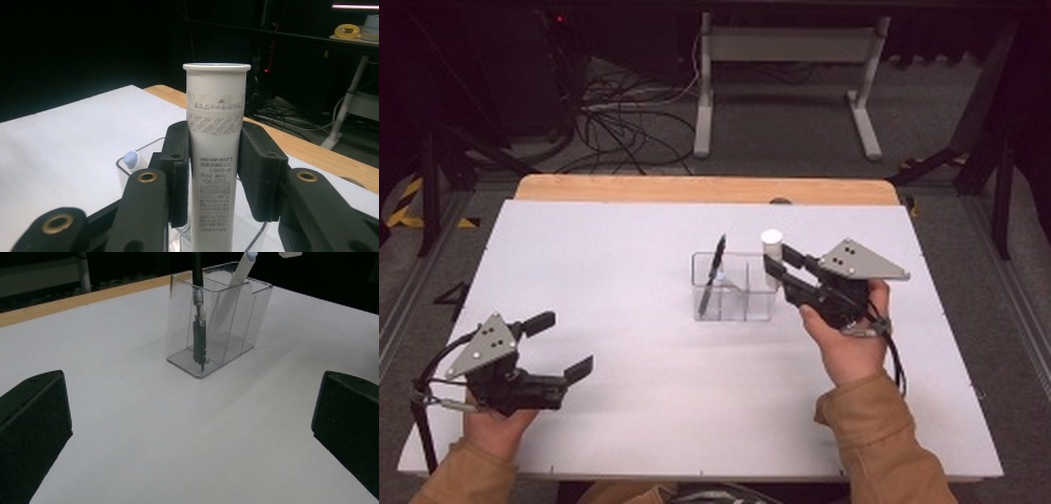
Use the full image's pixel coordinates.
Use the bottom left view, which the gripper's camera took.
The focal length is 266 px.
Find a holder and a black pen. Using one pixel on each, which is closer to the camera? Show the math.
Holder: at (231, 338), depth ~ 31.1 cm
Black pen: at (196, 325), depth ~ 27.5 cm
Comparison: 27.5 < 31.1
Closer to the camera: black pen
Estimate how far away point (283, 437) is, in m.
0.245
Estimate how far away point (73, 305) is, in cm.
49.8
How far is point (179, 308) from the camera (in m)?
0.281
